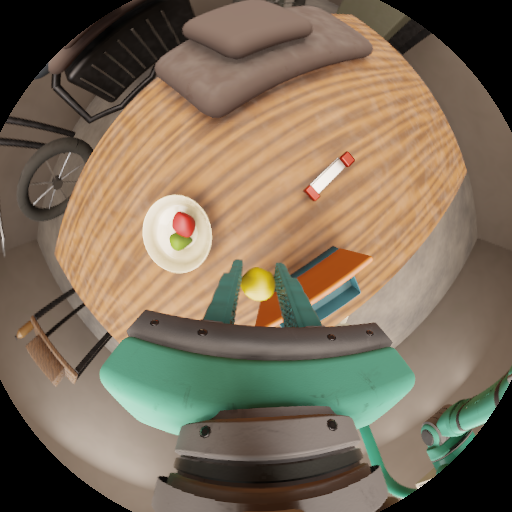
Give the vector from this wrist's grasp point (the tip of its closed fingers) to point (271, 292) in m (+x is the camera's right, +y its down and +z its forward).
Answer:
(0.014, 0.023, -0.024)

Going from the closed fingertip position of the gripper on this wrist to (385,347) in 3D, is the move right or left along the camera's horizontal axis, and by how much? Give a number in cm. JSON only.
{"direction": "right", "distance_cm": 6.0}

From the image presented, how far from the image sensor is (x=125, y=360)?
1.60 inches

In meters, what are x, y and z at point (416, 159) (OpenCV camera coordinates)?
(0.510, -0.307, 0.307)

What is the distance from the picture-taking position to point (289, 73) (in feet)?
0.710

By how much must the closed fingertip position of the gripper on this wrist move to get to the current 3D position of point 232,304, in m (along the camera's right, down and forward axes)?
(-0.019, 0.015, -0.097)

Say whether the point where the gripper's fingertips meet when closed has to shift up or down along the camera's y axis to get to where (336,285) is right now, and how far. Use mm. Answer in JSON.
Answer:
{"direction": "down", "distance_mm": 24}

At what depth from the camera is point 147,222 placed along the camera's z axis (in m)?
0.328

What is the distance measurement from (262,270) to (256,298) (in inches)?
1.26

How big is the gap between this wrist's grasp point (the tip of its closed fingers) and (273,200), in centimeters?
20.9

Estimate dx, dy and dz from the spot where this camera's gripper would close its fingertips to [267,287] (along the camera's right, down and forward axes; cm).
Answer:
(0.9, 1.5, -3.2)

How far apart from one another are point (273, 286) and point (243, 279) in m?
0.035

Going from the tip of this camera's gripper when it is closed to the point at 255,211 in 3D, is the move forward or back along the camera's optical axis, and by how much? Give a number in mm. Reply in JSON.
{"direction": "forward", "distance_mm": 160}

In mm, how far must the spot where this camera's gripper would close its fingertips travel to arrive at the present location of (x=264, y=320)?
102

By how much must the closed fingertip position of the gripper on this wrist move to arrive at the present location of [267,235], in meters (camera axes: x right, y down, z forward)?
(0.023, -0.063, 0.176)

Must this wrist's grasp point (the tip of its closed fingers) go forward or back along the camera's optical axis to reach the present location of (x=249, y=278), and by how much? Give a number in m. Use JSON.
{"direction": "back", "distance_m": 0.024}

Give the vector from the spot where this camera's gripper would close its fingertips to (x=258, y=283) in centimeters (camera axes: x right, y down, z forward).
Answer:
(-0.1, 1.1, -3.2)

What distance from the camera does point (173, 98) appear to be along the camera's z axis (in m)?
0.272

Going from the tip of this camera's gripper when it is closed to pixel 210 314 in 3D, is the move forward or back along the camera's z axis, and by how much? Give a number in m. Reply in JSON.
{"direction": "back", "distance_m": 0.112}

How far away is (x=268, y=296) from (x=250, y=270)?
0.116 ft
